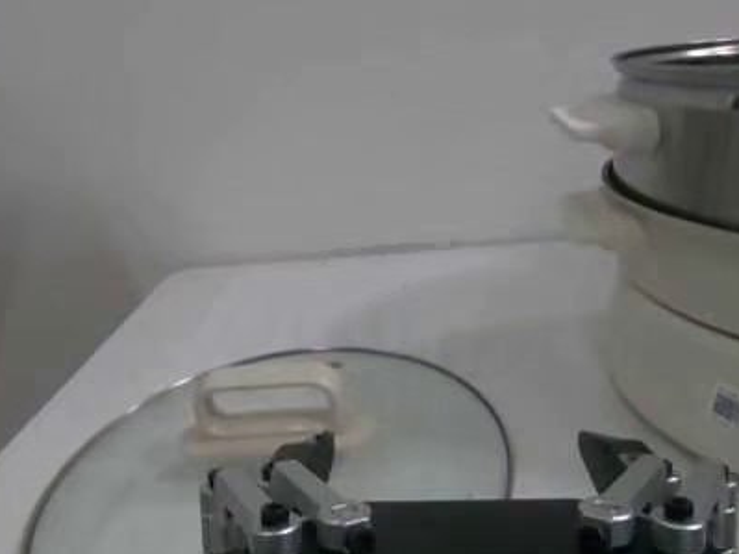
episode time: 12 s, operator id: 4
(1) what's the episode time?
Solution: The episode time is 12 s.
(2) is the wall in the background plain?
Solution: Yes, it's plain.
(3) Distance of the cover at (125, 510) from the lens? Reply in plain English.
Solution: The camera is separated from the cover at (125, 510) by 0.367 m.
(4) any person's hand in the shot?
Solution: No, none visible.
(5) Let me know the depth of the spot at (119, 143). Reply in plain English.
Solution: The spot at (119, 143) sits 0.711 m from the camera.
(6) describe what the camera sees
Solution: A glass lid with a cream handle lies on a white table near a stacked cream and metal pot, with a two-fingered gripper at the bottom of the frame.
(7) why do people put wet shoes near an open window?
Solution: Moving air helps them dry faster.
